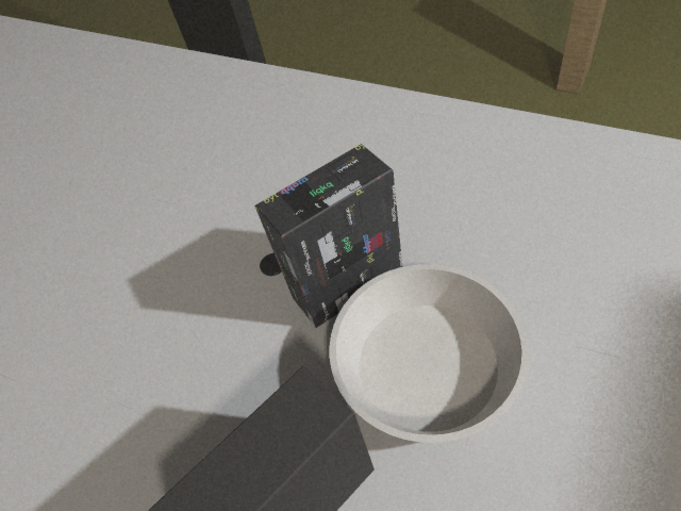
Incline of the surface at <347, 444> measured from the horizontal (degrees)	90
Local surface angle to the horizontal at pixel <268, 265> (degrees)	0
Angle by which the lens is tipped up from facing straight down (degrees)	39
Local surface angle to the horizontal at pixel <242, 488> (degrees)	0
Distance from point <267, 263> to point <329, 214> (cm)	11.6
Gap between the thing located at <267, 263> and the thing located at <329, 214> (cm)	2.5
